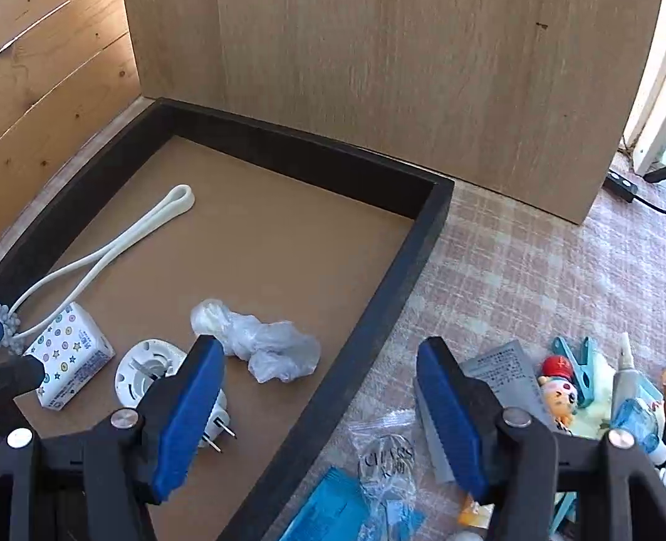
Operator: Range to the spot at pixel column 562, row 179 (millimetres)? Format: JSON
Robot: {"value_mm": 270}
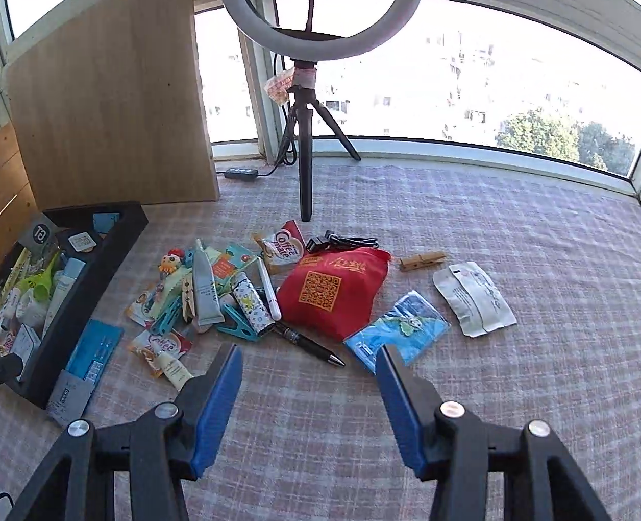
Operator: Range to the spot at pixel column 364, row 170 (millimetres)? Format: JSON
Robot: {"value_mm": 532}
